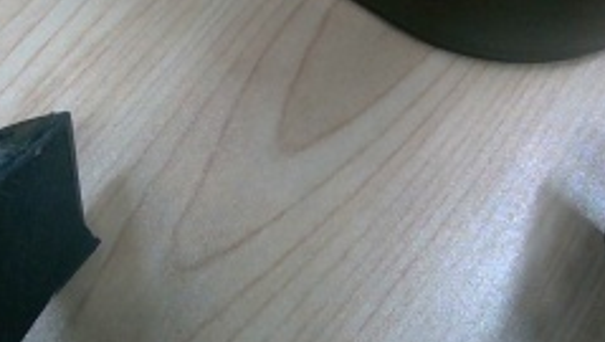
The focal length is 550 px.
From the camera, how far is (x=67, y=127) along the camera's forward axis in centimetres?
8.0

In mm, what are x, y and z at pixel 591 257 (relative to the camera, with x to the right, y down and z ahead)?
(50, 15, 97)

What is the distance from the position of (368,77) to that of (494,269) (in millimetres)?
42

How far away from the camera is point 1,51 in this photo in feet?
0.355

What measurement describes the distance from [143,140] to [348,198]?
0.039m

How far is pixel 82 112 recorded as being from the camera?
0.104m

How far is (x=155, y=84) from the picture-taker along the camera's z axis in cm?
10.6

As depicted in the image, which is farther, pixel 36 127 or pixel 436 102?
pixel 436 102

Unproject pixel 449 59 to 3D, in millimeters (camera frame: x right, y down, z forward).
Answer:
(30, -22, 109)

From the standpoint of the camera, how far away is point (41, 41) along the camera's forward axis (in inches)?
4.29

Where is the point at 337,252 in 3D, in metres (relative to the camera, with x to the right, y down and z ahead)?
(0.006, 0.014, 0.096)

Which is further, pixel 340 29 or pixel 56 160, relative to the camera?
pixel 340 29

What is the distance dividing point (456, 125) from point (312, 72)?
0.030 metres

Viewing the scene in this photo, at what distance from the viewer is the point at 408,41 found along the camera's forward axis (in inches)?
4.35

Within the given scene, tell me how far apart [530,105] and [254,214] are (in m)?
0.057

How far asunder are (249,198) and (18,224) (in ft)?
0.130

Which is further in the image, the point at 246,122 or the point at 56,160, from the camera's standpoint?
the point at 246,122

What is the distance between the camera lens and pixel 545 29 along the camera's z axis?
0.315ft

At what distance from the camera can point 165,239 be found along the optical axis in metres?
0.096

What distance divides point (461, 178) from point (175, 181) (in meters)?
0.052

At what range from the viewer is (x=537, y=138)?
0.104 m
